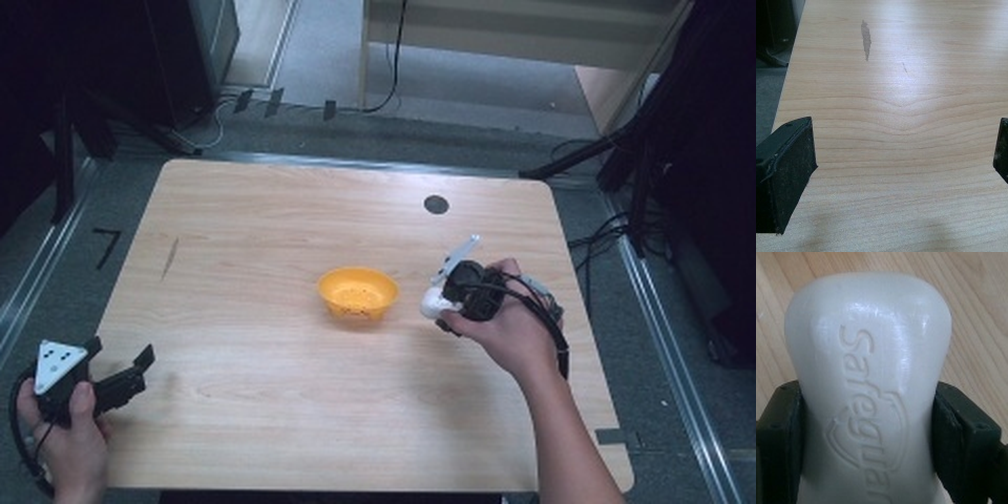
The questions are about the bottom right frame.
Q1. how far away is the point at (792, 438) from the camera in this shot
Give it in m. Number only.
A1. 0.067

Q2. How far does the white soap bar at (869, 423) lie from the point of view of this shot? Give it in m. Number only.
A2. 0.065

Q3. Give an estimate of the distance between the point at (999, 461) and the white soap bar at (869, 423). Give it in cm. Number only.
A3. 3.2

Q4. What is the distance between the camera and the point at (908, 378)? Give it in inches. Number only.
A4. 2.6

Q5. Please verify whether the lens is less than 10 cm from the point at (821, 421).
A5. yep

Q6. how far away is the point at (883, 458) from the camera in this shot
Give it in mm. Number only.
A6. 67

